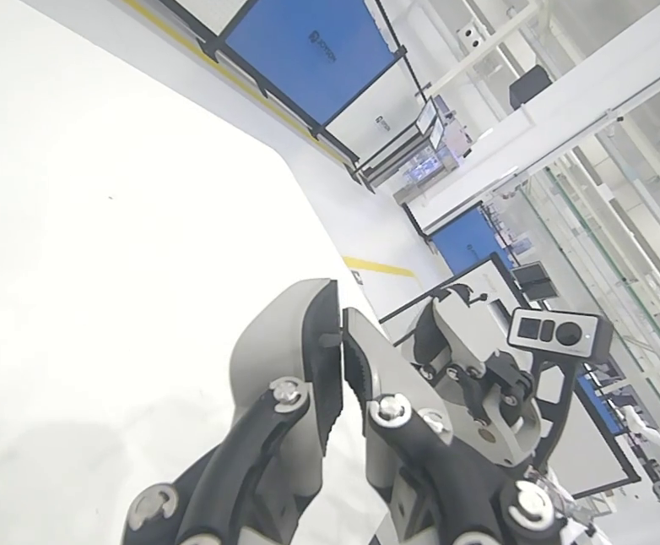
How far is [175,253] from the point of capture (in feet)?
1.174

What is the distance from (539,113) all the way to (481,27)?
65.80 inches

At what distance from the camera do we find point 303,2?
2.270m

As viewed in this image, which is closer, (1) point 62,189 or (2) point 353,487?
(1) point 62,189

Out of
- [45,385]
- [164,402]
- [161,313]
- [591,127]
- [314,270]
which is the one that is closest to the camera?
[45,385]

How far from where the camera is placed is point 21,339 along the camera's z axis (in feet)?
0.695

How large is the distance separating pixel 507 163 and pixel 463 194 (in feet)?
1.392

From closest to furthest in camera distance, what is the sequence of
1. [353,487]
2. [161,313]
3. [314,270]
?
[161,313] → [353,487] → [314,270]

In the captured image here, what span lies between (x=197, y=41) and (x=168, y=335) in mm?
2370

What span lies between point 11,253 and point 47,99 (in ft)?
0.560

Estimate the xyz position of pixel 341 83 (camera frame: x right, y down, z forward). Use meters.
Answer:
(0.084, -1.353, 2.926)

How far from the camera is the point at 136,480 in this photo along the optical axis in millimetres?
214

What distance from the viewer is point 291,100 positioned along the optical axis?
2.857m

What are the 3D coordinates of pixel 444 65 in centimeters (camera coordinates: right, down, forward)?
(117.0, -209.9, 413.6)

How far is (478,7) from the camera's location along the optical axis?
406.9 centimetres

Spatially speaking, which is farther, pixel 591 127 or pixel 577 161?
pixel 577 161

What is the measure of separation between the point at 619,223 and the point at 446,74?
93.11 inches

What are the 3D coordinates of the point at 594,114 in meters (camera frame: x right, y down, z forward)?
(1.719, -1.023, 2.573)

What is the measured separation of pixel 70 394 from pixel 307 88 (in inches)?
115.92

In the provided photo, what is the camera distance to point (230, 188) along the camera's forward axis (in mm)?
511

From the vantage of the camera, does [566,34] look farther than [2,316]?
Yes

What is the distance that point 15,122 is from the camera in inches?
11.58

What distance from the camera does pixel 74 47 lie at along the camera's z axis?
1.326ft
